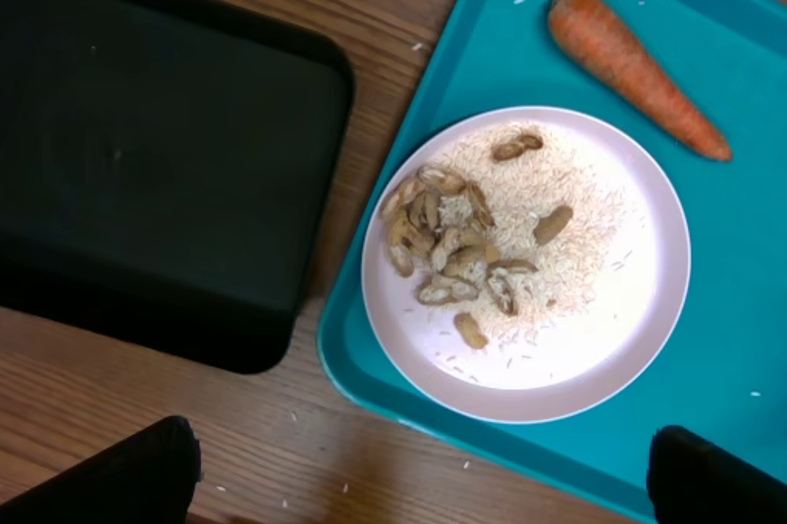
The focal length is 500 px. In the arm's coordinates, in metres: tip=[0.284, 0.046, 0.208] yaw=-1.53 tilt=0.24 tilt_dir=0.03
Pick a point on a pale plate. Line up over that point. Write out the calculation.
Pale plate: at (563, 388)
Going straight down, the gripper lands at: (423, 253)
Error right in the image ≈ 0.088 m
Error up in the image ≈ -0.088 m
Image right, in the arm's axes = (cos(yaw), sin(yaw)) = (cos(-1.53), sin(-1.53)) = (0.041, -0.999)
Image up, in the arm's axes = (-sin(yaw), cos(yaw)) = (0.999, 0.041)
Move = error right * image right + error up * image up = 0.088 * (0.041, -0.999) + (-0.088) * (0.999, 0.041) = (-0.084, -0.092) m
New position = tip + move = (0.284, 0.046) + (-0.084, -0.092) = (0.200, -0.046) m
Distance to move = sqrt((-0.084)^2 + (-0.092)^2) = 0.125 m
Lined up already (within 0.02 m)? 0.125 >= 0.02, so no
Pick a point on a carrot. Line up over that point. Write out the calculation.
Carrot: at (597, 40)
Going straight down, the gripper lands at: (423, 253)
Error right in the image ≈ 0.086 m
Error up in the image ≈ 0.111 m
Image right, in the arm's axes = (cos(yaw), sin(yaw)) = (cos(-1.53), sin(-1.53)) = (0.041, -0.999)
Image up, in the arm's axes = (-sin(yaw), cos(yaw)) = (0.999, 0.041)
Move = error right * image right + error up * image up = 0.086 * (0.041, -0.999) + 0.111 * (0.999, 0.041) = (0.114, -0.081) m
New position = tip + move = (0.284, 0.046) + (0.114, -0.081) = (0.398, -0.035) m
Distance to move = sqrt(0.114^2 + (-0.081)^2) = 0.140 m
Lined up already (within 0.02 m)? 0.140 >= 0.02, so no
